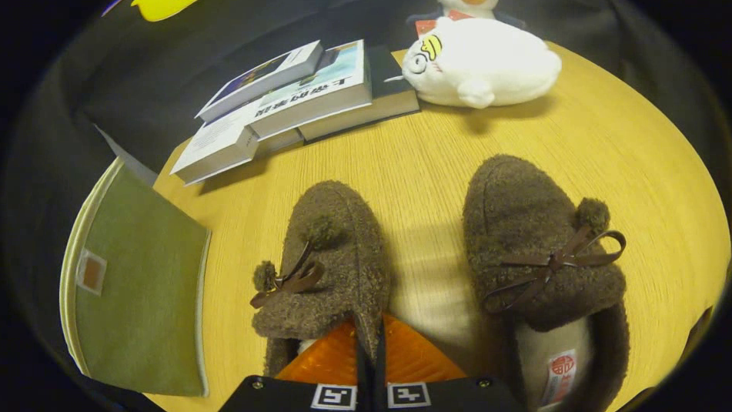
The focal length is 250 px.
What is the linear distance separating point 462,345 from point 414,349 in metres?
0.08

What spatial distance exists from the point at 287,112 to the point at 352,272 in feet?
0.81

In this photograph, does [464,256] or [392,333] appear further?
[464,256]

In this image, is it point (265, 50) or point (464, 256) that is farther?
point (265, 50)

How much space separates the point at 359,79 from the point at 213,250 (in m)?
0.30

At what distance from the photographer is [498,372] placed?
119 millimetres

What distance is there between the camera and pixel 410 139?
0.27 metres

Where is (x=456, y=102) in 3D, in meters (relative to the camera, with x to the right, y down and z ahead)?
(0.102, -0.137, 0.255)

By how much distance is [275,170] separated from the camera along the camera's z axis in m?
0.32

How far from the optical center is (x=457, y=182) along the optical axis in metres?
0.22

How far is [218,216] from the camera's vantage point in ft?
1.04

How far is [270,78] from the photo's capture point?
323 mm

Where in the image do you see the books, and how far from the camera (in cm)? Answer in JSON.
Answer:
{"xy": [303, 98], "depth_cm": 27.3}

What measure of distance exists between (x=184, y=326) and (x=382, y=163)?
0.31m

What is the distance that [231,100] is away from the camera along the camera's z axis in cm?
34.4

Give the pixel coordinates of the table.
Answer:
[610, 155]

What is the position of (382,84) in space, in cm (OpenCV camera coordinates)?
(2.1, -18.5, 29.9)

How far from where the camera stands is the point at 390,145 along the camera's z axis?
27.7 centimetres

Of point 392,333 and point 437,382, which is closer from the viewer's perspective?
point 437,382
